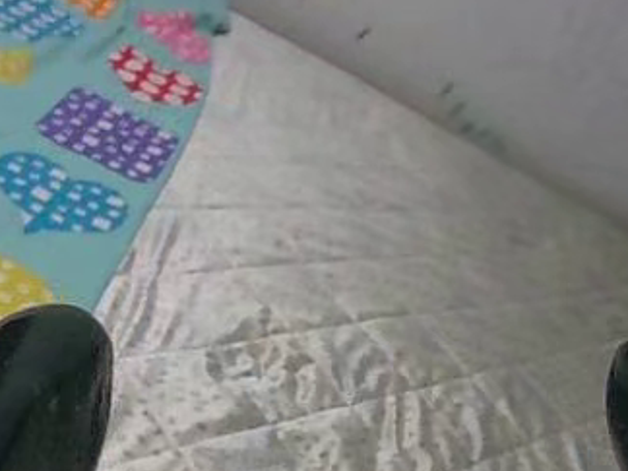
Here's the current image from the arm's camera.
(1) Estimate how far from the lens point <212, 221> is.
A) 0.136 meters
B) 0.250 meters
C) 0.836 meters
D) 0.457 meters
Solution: C) 0.836 meters
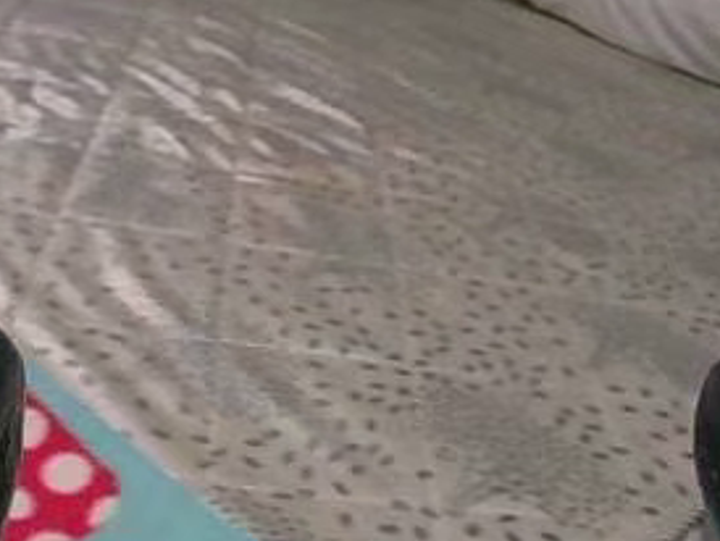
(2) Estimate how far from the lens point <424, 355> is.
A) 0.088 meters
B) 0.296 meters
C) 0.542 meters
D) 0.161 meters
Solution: C) 0.542 meters
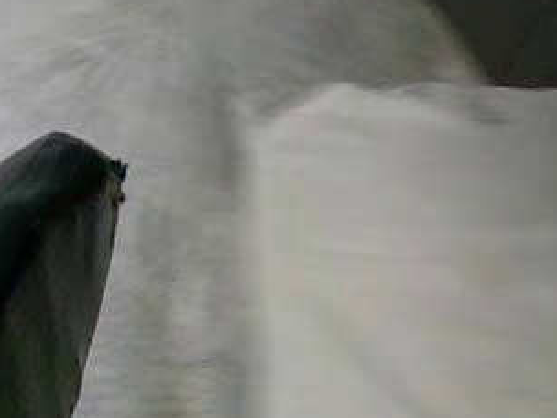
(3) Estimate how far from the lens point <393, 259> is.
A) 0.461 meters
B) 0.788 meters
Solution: A) 0.461 meters
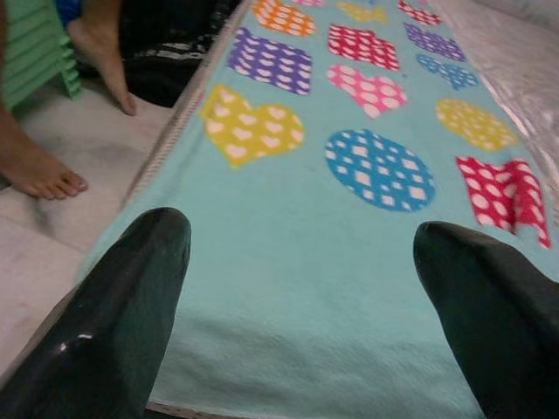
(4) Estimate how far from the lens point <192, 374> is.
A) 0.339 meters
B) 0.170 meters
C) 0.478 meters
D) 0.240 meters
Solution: D) 0.240 meters
